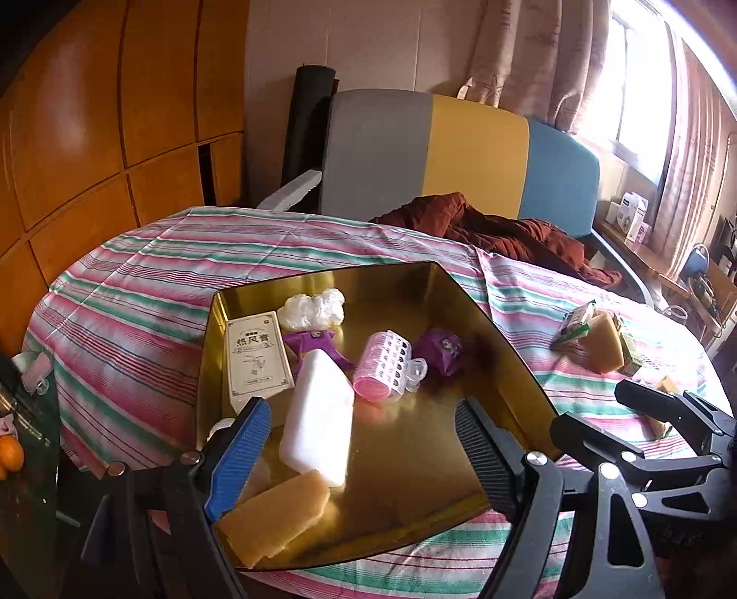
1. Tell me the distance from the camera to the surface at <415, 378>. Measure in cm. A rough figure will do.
25
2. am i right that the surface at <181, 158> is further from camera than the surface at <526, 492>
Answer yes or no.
Yes.
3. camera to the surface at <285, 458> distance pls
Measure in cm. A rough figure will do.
16
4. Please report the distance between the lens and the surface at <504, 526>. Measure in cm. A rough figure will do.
16
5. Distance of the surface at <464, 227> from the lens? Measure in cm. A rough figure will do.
63
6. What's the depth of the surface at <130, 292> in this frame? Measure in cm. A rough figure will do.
36
